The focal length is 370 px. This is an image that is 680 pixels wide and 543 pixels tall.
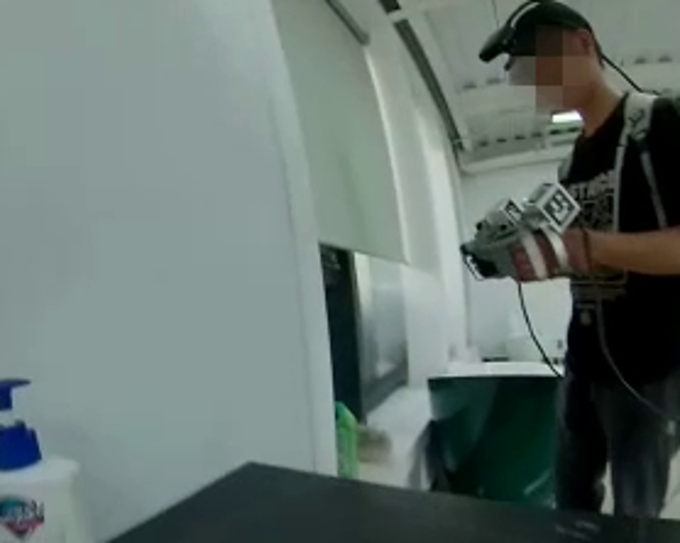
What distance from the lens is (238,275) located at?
478 millimetres

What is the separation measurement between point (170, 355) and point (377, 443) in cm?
91.9

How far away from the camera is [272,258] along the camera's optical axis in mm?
561

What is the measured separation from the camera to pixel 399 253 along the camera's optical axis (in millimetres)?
1973

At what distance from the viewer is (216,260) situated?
445 millimetres

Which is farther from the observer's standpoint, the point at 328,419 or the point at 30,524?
the point at 328,419

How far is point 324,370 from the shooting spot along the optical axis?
0.653 m

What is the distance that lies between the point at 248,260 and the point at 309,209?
0.740 feet

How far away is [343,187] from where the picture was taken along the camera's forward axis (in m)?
1.469

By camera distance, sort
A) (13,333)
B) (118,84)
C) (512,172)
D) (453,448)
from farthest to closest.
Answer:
1. (512,172)
2. (453,448)
3. (118,84)
4. (13,333)

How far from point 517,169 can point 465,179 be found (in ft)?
1.770

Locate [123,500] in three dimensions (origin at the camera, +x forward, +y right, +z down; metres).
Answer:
(0.246, -0.187, 0.201)

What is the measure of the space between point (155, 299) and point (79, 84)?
23.7 cm

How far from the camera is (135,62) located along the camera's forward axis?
1.281 feet

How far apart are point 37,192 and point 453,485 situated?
1.668 metres

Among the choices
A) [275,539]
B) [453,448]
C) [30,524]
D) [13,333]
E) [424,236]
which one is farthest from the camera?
[424,236]

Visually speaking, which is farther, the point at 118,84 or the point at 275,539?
the point at 118,84

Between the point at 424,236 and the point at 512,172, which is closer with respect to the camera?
the point at 424,236

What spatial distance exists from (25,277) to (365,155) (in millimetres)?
1665

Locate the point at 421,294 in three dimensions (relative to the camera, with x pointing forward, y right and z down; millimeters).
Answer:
(2126, 443, 116)

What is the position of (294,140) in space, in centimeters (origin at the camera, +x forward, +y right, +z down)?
(70.5, -7.3, -24.0)

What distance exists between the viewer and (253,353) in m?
0.475

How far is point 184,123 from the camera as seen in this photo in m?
0.445
